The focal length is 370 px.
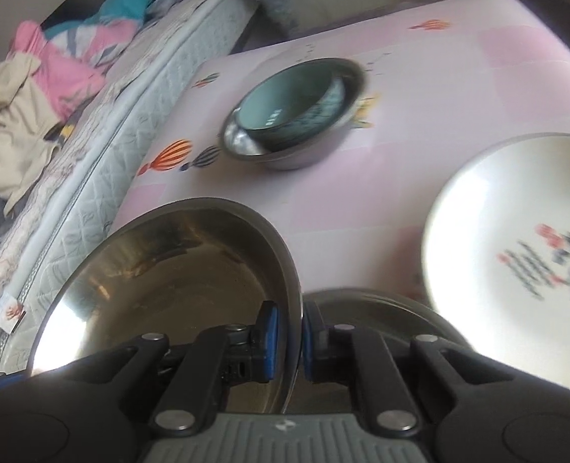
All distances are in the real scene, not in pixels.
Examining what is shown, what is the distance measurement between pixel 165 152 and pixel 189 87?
7.48 inches

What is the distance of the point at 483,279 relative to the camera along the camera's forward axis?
21.2 cm

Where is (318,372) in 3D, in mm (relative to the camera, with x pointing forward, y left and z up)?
(95, -9, -38)

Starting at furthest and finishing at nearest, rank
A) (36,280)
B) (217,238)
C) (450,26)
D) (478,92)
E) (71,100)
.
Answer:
(71,100) > (36,280) > (450,26) > (478,92) > (217,238)

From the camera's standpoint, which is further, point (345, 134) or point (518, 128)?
point (345, 134)

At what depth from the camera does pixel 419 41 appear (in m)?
0.42

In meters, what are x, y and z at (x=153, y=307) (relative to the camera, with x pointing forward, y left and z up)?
(0.197, 0.073, -0.042)

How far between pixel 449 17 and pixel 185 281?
0.49 m

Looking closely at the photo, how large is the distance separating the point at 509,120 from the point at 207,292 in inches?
11.41

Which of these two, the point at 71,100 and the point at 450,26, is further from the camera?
the point at 71,100

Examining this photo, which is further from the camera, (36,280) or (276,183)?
(36,280)

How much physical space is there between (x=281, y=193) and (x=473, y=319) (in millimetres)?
222

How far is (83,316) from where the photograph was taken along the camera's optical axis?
0.19m

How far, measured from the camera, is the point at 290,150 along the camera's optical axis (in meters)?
0.32

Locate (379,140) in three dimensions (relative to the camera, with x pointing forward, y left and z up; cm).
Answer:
(34.6, -9.1, 8.7)

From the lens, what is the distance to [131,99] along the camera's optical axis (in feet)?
2.75

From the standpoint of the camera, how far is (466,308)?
19.8 centimetres

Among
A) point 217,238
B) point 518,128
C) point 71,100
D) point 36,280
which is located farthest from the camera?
point 71,100

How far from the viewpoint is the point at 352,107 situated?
0.32 metres

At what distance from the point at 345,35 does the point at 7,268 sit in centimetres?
68.5

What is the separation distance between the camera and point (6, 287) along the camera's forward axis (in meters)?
0.52

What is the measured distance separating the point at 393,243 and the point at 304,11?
1.77 m

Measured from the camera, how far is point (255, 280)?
17.4cm
